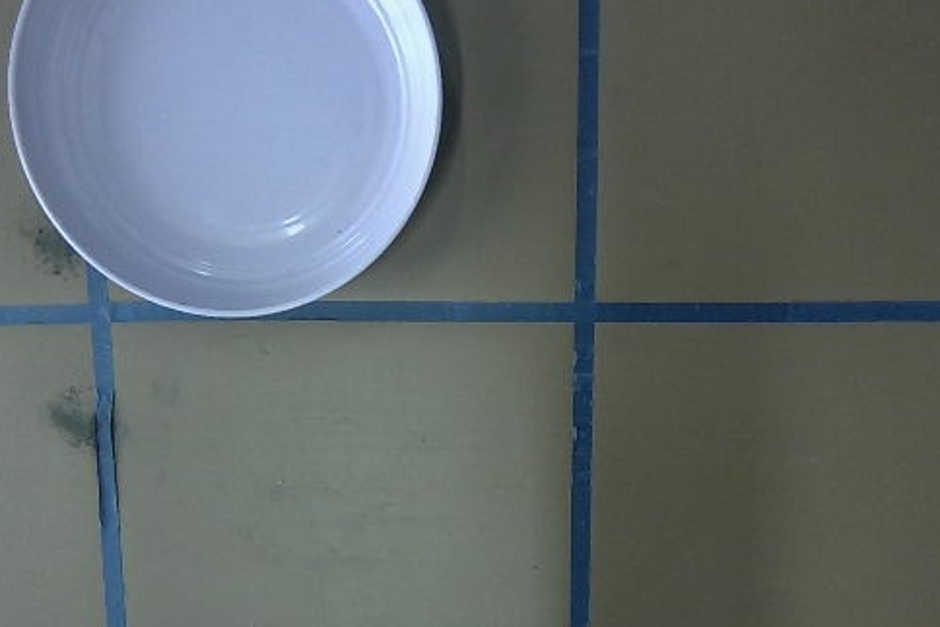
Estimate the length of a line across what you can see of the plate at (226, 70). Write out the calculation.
Physical size ≈ 19.6 cm
Opposite edges: (10, 103), (439, 103)
Apparent size = 439 - 10 = 429 px
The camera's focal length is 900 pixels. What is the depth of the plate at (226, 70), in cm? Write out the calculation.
Distance from the camera = focal length * physical size / apparent size = 900 * 19.6 / 429 = 41.1 cm
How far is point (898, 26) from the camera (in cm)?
40.9
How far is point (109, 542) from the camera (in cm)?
46.3
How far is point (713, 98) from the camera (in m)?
0.418
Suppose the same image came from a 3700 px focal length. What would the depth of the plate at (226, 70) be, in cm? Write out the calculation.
Distance from the camera = focal length * physical size / apparent size = 3700 * 19.6 / 429 = 169.0 cm
